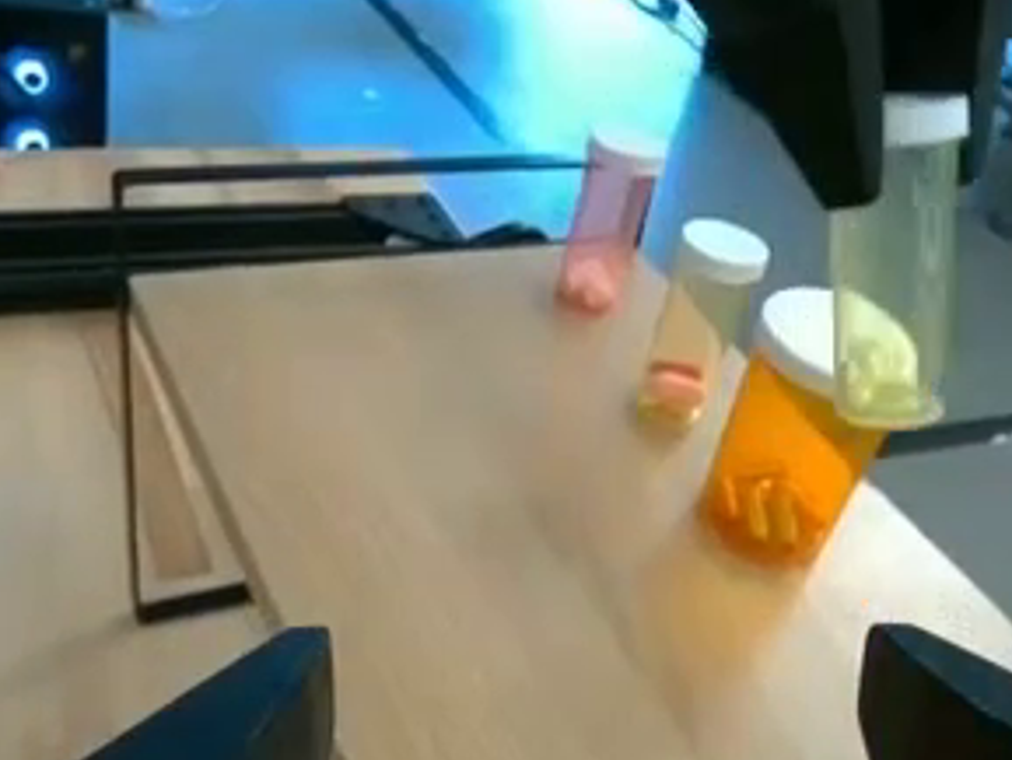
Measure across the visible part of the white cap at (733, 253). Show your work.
Real size ≈ 2.6 cm
Endpoints: (680, 246), (767, 258)
Size in the image = √((767 - 680)² + (258 - 246)²) = 88 px
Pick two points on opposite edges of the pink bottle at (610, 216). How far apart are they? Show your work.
Real size ≈ 6.3 cm
Endpoints: (588, 313), (630, 135)
Size in the image = √((630 - 588)² + (313 - 135)²) = 183 px
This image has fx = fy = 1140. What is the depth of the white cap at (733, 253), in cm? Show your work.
Depth = focal length · real size / size in the image = 1140 · 2.6 / 88 = 33.7 cm
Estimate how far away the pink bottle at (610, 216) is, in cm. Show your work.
Depth = focal length · real size / size in the image = 1140 · 6.3 / 183 = 39.2 cm
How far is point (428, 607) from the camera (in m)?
0.28
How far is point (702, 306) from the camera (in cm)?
33.9
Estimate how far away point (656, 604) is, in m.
0.30
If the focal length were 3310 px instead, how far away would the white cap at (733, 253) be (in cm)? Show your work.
Depth = focal length · real size / size in the image = 3310 · 2.6 / 88 = 97.8 cm
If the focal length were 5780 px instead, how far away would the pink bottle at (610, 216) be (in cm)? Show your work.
Depth = focal length · real size / size in the image = 5780 · 6.3 / 183 = 199.0 cm
